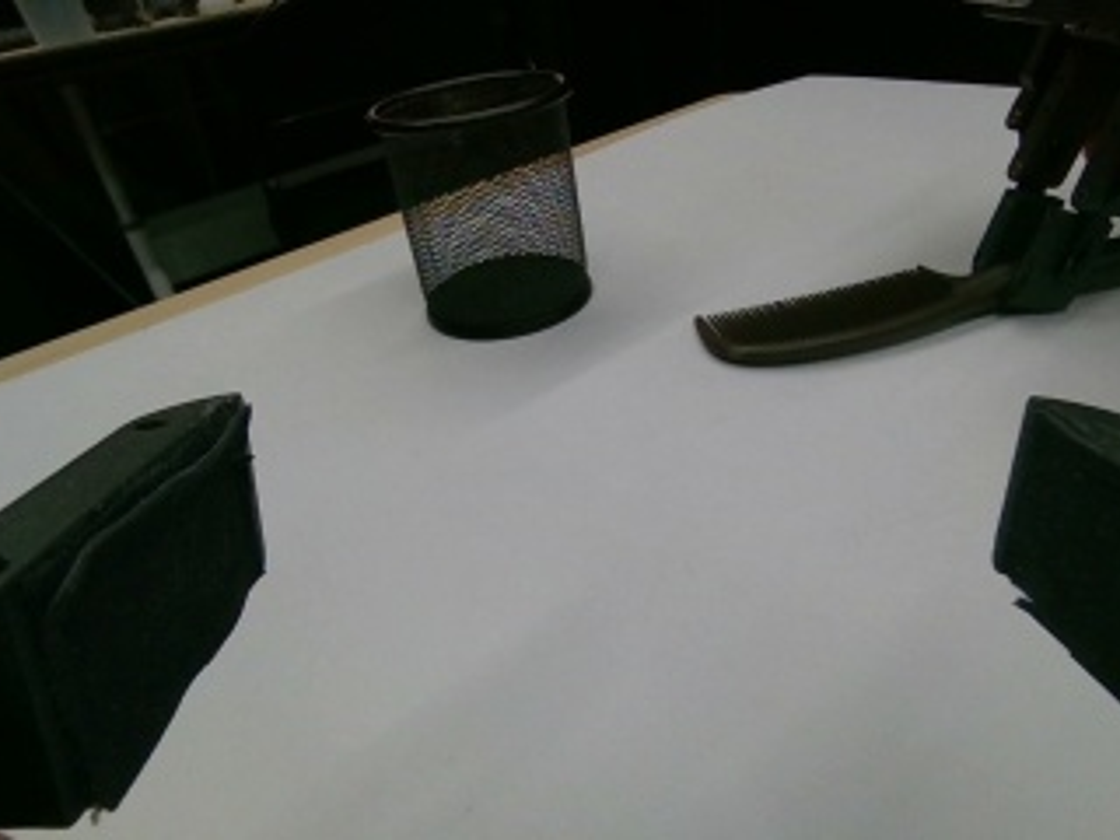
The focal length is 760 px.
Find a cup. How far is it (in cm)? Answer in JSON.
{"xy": [474, 131], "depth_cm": 31.0}
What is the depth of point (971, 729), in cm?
16.9
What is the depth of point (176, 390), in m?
0.35
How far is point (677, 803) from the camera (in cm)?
16.3
